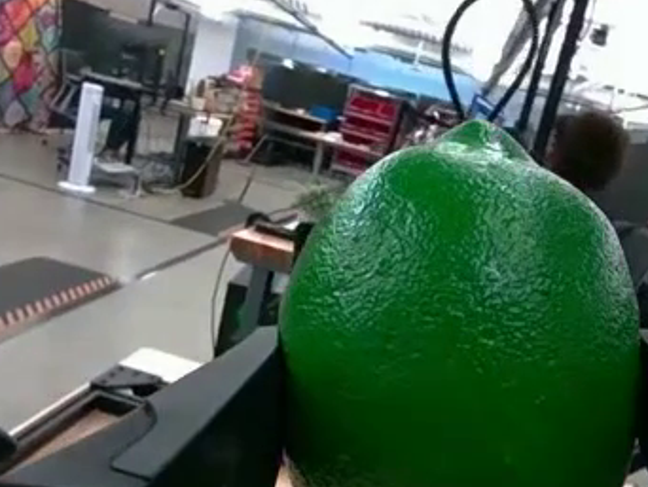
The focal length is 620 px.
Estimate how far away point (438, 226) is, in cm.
8.9
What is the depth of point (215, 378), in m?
0.083
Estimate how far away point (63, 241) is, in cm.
380.8
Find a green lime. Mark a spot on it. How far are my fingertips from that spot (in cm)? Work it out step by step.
Where the fingertips would meet: pixel (472, 360), depth ≈ 11.0 cm
Green lime: pixel (457, 362), depth ≈ 8.3 cm
Forward = object depth − fingertip depth = 8.3 − 11.0 = -2.7 cm
Right of the fingertips ≈ -0.4 cm
Down from the fingertips ≈ -0.4 cm
Distance = √(forward² + right² + down²) = √((-2.7)² + (-0.4)² + (-0.4)²) = 2.8 cm
